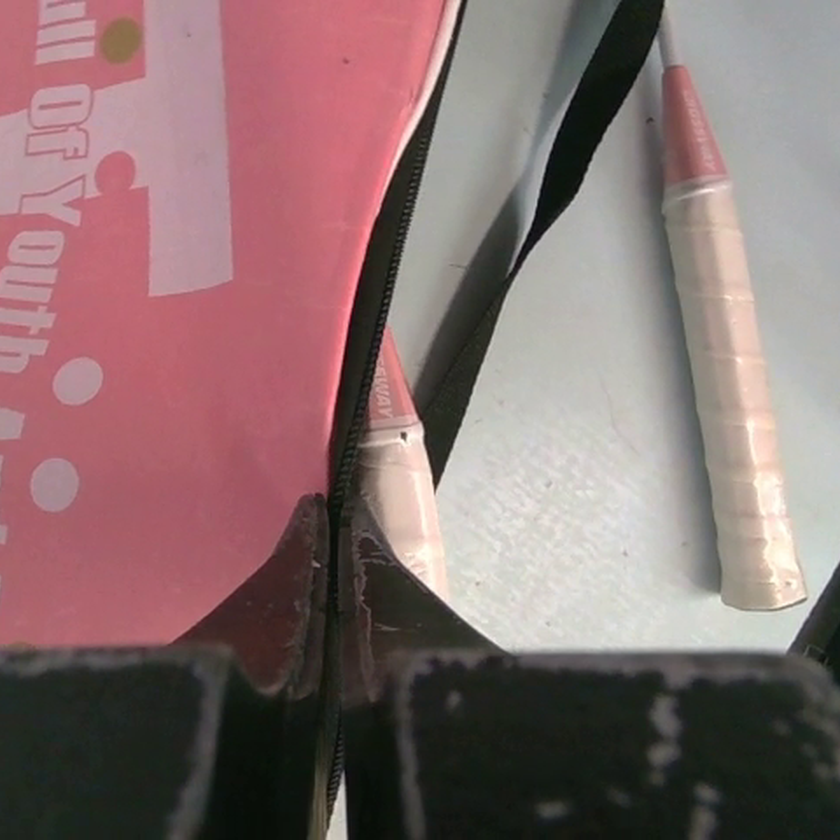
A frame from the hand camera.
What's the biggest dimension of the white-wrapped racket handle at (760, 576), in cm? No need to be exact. That's around 16cm.
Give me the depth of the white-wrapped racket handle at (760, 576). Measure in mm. I'd estimate 280mm.
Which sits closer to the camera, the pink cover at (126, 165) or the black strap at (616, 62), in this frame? The closer one is the pink cover.
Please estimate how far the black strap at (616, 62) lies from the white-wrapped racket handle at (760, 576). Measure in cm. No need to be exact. I get 20cm.
